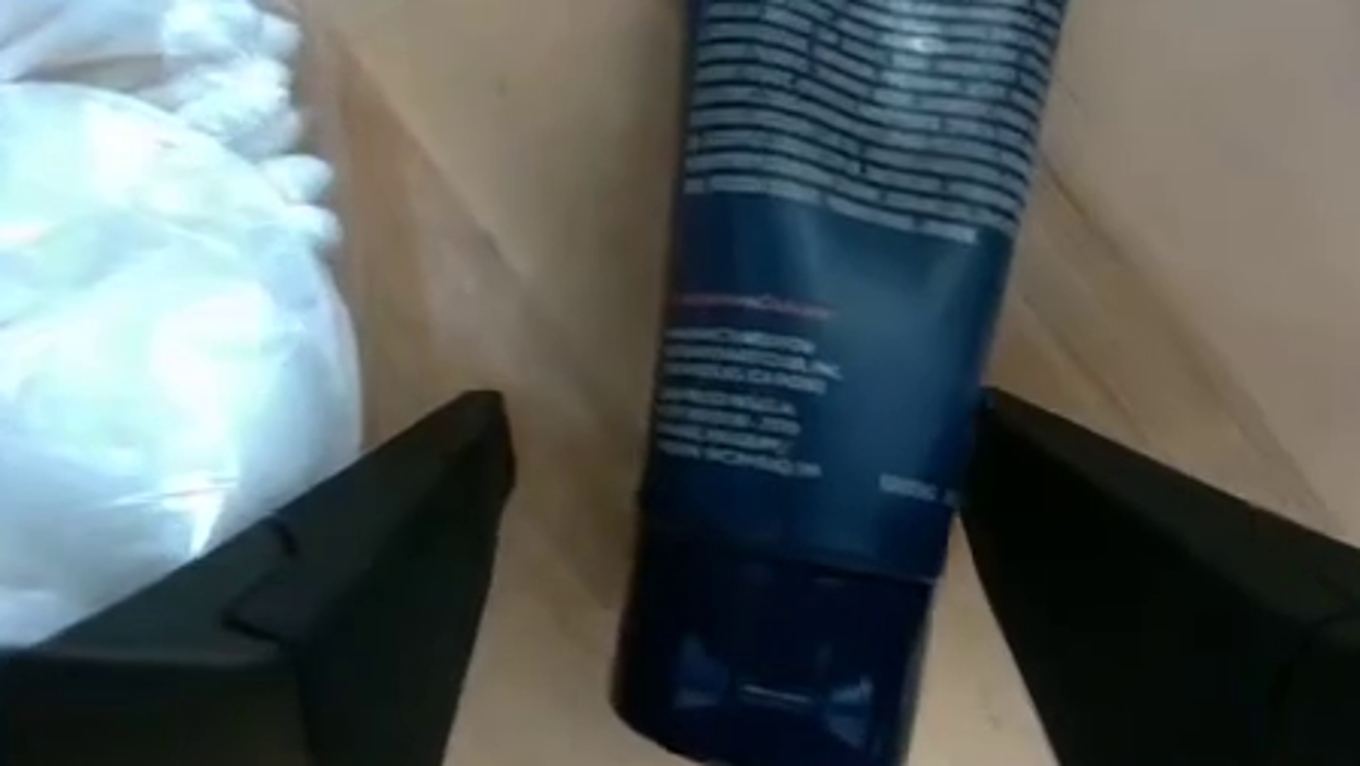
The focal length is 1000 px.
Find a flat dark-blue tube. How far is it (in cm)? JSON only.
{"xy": [855, 255], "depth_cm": 9.0}
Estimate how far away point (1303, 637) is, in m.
0.062
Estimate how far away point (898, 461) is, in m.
0.087
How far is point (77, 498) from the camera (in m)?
0.070
